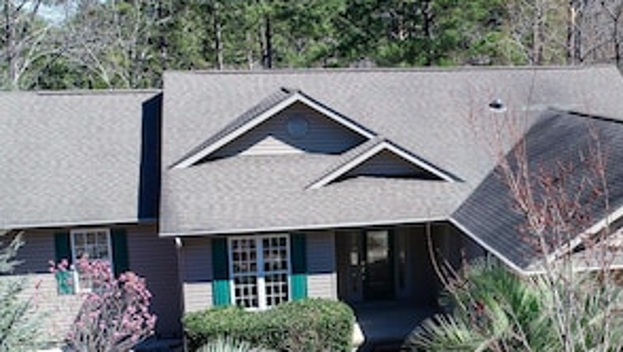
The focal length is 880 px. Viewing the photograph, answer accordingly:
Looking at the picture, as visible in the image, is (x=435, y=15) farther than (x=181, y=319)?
Yes

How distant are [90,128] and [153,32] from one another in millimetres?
21958

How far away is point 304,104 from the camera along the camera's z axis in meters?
19.1

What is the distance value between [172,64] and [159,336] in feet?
84.0

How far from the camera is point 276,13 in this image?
39.8 metres

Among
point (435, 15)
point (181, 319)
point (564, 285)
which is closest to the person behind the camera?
point (564, 285)

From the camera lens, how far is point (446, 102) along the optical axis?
21.6m

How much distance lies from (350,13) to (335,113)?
19.9m

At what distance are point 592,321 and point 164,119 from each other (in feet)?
49.3

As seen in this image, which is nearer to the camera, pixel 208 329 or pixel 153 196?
pixel 208 329

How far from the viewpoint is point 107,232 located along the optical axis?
18964mm

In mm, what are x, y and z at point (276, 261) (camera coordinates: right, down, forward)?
(-664, 1705, 17678)

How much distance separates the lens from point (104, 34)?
39.1 meters

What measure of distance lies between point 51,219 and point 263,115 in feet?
15.2

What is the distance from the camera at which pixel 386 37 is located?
37.9m

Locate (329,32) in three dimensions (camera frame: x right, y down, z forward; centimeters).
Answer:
(88, -636, 4002)

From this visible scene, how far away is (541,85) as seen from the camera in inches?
859

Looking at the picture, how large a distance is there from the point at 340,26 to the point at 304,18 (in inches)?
63.8

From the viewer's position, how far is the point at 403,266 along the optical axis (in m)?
20.1

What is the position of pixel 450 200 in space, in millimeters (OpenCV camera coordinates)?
(2924, 509, 18377)

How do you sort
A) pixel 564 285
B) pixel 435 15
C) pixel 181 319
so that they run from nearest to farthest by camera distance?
pixel 564 285 < pixel 181 319 < pixel 435 15

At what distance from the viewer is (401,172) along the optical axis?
19.2m
